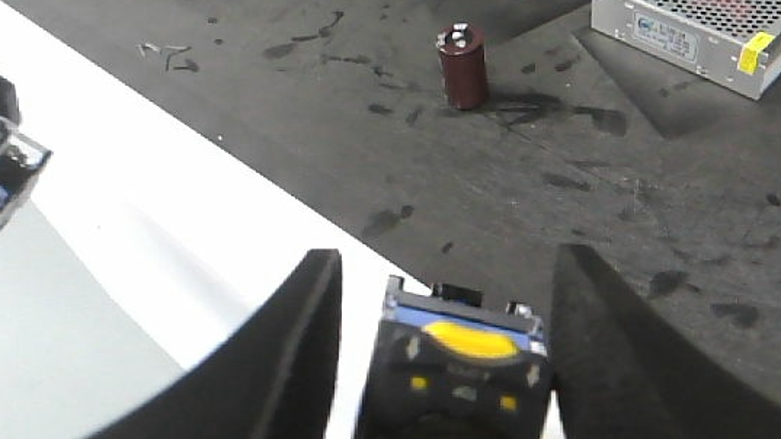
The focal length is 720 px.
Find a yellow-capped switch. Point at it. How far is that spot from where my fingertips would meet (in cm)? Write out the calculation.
Where the fingertips would meet: pixel (449, 301), depth ≈ 12.0 cm
Yellow-capped switch: pixel (467, 340), depth ≈ 11.0 cm
Ahead = object depth − fingertip depth = 11.0 − 12.0 = -1.0 cm
Right of the fingertips ≈ 0.3 cm
Down from the fingertips ≈ 0.3 cm
Distance = √(ahead² + right² + down²) = √((-1.0)² + 0.3² + 0.3²) = 1.1 cm
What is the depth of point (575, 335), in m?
0.103
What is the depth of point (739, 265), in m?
0.371
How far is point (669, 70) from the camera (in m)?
0.479
